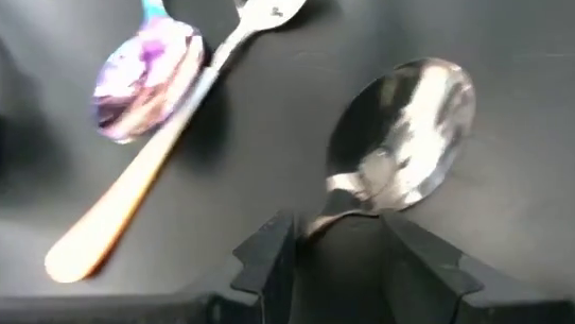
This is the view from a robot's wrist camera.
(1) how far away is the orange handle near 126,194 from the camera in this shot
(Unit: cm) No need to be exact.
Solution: 14
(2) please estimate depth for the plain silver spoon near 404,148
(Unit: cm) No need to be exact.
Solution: 12
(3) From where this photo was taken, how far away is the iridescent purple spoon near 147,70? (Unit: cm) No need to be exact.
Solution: 13
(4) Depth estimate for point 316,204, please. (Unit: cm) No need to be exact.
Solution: 12
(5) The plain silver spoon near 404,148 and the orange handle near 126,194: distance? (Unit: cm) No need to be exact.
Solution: 11
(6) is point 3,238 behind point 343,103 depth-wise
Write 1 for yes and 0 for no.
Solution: 1
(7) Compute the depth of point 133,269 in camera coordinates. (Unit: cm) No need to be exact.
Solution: 13
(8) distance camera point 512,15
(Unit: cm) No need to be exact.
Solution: 12
